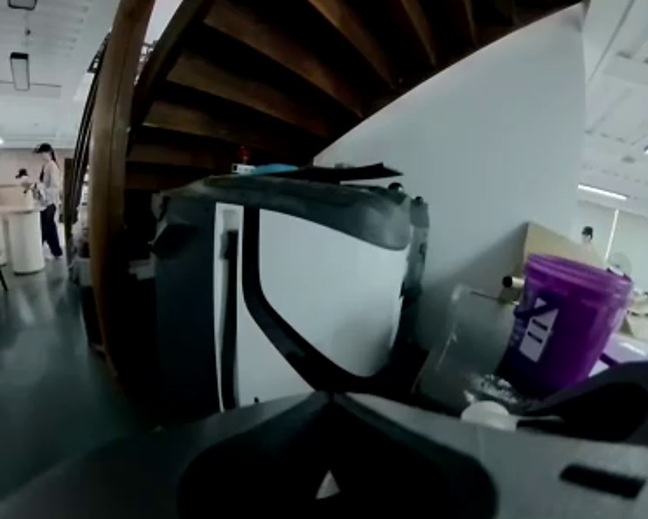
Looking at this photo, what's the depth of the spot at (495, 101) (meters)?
1.206 m
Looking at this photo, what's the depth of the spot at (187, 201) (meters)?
0.550 m
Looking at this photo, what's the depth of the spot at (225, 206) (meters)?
0.511 m
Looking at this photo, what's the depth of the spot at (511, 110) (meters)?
1.176 m
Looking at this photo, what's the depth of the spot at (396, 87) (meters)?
1.409 m
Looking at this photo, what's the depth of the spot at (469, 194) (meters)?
1.401 m
